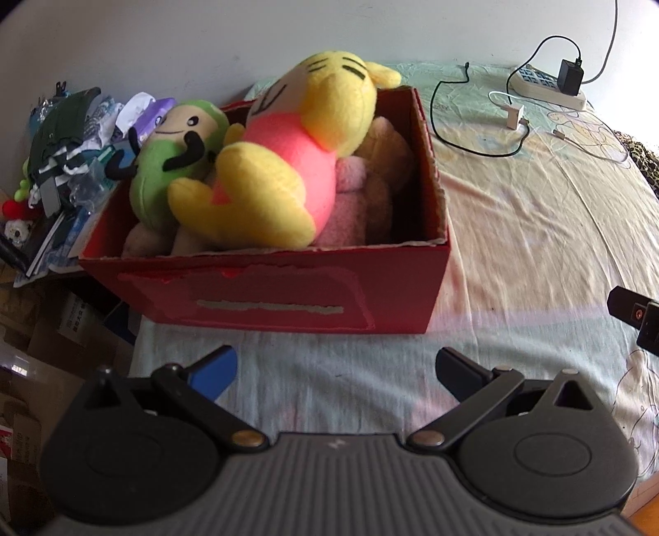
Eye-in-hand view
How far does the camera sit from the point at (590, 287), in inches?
9.6 in
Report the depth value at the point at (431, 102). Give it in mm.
441 mm
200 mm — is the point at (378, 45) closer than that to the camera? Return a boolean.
False
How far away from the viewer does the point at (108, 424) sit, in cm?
5.1 cm
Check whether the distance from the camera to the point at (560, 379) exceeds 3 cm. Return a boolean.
True
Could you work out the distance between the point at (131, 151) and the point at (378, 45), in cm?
56.1 cm
